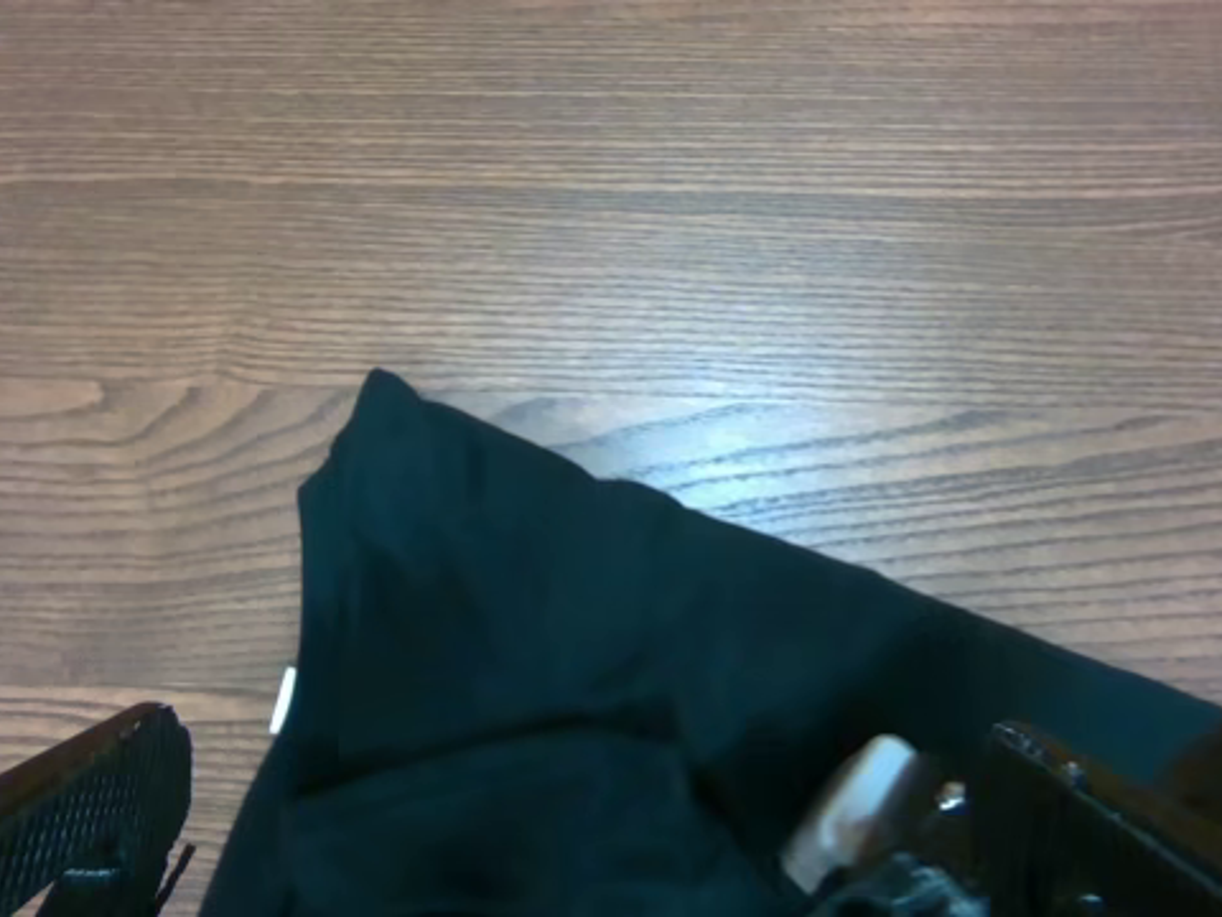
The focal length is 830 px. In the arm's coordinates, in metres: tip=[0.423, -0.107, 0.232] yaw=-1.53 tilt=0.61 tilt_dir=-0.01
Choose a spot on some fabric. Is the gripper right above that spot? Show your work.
Fabric: pixel (551, 625)
Where the gripper would land: (559, 639)
Offset right in the image ~ -0.004 m
Offset up in the image ~ 0.005 m
Image right, in the arm's axes = (cos(yaw), sin(yaw)) = (cos(-1.53), sin(-1.53)) = (0.041, -0.999)
Image up, in the arm's axes = (-sin(yaw), cos(yaw)) = (0.999, 0.041)
Move = offset right * image right + offset up * image up = -0.004 * (0.041, -0.999) + 0.005 * (0.999, 0.041) = (0.005, 0.004) m
New position = tip + move = (0.423, -0.107) + (0.005, 0.004) = (0.428, -0.103) m
Length of the move = sqrt(0.005**2 + 0.004**2) = 0.006 m
Lined up (within 0.02 m)? 0.006 < 0.02, so yes
